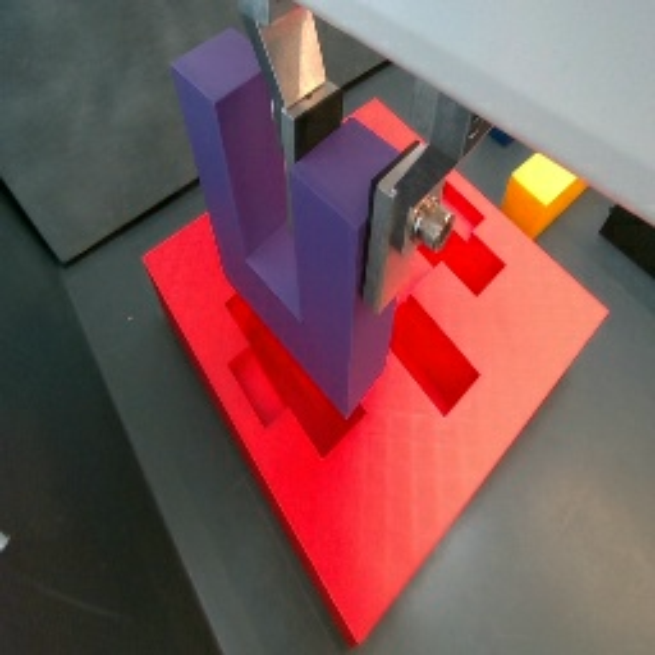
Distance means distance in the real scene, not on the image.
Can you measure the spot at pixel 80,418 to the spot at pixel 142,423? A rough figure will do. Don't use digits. five centimetres
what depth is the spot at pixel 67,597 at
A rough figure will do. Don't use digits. sixteen centimetres
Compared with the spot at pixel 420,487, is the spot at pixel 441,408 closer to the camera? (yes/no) no
